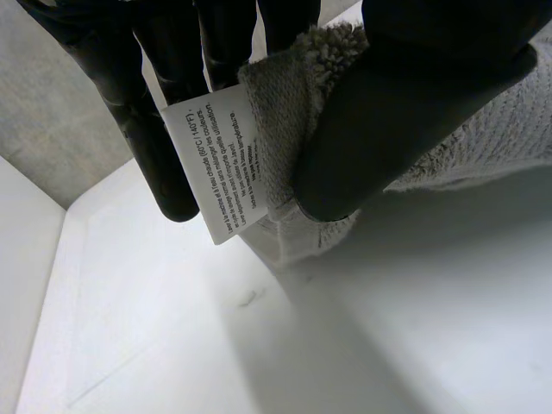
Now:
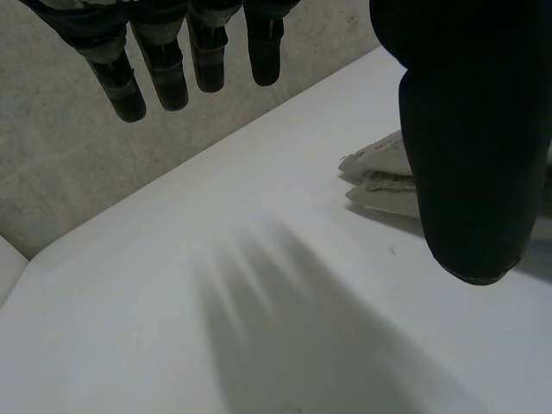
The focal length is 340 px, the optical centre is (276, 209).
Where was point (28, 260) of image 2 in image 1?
[65, 209]
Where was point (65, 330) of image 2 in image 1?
[123, 250]
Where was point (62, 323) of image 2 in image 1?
[119, 246]
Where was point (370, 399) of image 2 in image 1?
[332, 250]
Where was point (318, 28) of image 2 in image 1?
out of view
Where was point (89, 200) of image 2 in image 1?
[110, 156]
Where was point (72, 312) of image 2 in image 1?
[124, 238]
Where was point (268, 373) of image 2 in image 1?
[275, 248]
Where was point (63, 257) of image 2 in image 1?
[99, 203]
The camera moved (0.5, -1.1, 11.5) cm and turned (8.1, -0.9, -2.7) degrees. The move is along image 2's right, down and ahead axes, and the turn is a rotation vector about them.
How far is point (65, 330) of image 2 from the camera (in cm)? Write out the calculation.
Match in image 1: (123, 250)
Lens distortion: small
Without the rotation = (123, 250) rotated by (-8.1, 0.9, 2.7) degrees = (123, 292)
Parallax in x = 123 - 65 = 58 px
Pixels from centre = 123 - 276 = -153 px
Depth = (focal length * move right - pixels from centre * move ahead) / parallax = (340 * 0.5 - (-153) * 11.5) / 58 = (170 - (-1759.5)) / 58 = 1929.5 / 58 = 33.3 cm
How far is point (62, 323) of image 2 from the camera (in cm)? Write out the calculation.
Match in image 1: (119, 246)
Lens distortion: small
Without the rotation = (119, 246) rotated by (-8.1, 0.9, 2.7) degrees = (119, 288)
Parallax in x = 119 - 62 = 57 px
Pixels from centre = 119 - 276 = -157 px
Depth = (focal length * move right - pixels from centre * move ahead) / parallax = (340 * 0.5 - (-157) * 11.5) / 57 = (170 - (-1805.5)) / 57 = 1975.5 / 57 = 34.7 cm
